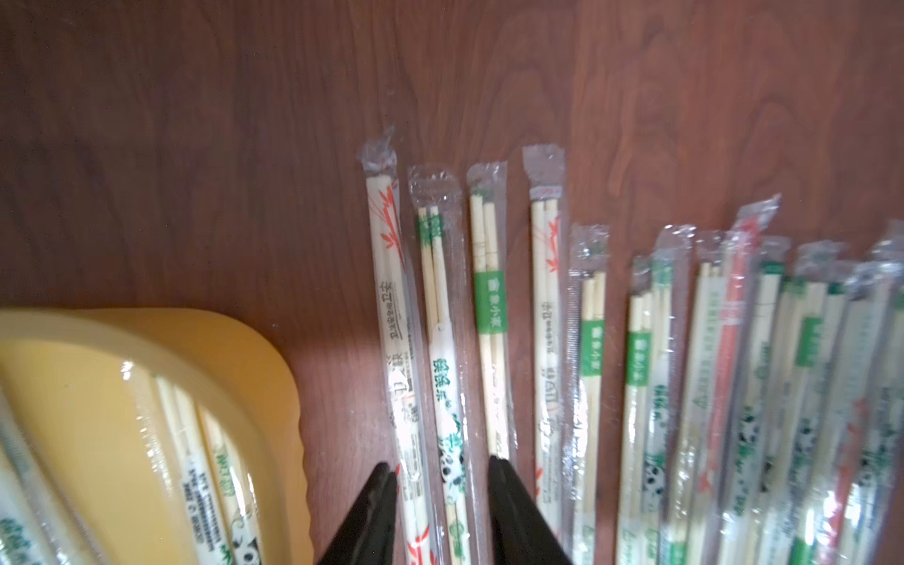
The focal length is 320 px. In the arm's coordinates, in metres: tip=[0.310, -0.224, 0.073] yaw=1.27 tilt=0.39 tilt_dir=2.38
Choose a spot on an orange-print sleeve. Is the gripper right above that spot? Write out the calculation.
Orange-print sleeve: pixel (391, 313)
Where the gripper would land: (424, 384)
Gap right in the picture ≈ -0.014 m
Gap up in the picture ≈ 0.033 m
Picture right, in the arm's axes = (cos(yaw), sin(yaw)) = (cos(1.27), sin(1.27)) = (0.296, 0.955)
Picture up, in the arm's axes = (-sin(yaw), cos(yaw)) = (-0.955, 0.296)
Move = gap right × picture right + gap up × picture up = -0.014 × (0.296, 0.955) + 0.033 × (-0.955, 0.296) = (-0.036, -0.004) m
New position = tip + move = (0.310, -0.224) + (-0.036, -0.004) = (0.274, -0.228) m
Length of the move = √((-0.036)² + (-0.004)²) = 0.036 m
Lined up (within 0.02 m)? 0.036 ≥ 0.02, so no
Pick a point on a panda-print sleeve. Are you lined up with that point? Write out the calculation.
Panda-print sleeve: pixel (442, 372)
Where the gripper would land: (424, 384)
Gap right in the picture ≈ 0.009 m
Gap up in the picture ≈ 0.005 m
Picture right, in the arm's axes = (cos(yaw), sin(yaw)) = (cos(1.27), sin(1.27)) = (0.296, 0.955)
Picture up, in the arm's axes = (-sin(yaw), cos(yaw)) = (-0.955, 0.296)
Move = gap right × picture right + gap up × picture up = 0.009 × (0.296, 0.955) + 0.005 × (-0.955, 0.296) = (-0.002, 0.010) m
New position = tip + move = (0.310, -0.224) + (-0.002, 0.010) = (0.308, -0.214) m
Length of the move = √((-0.002)² + 0.010²) = 0.010 m
Lined up (within 0.02 m)? 0.010 < 0.02, so yes
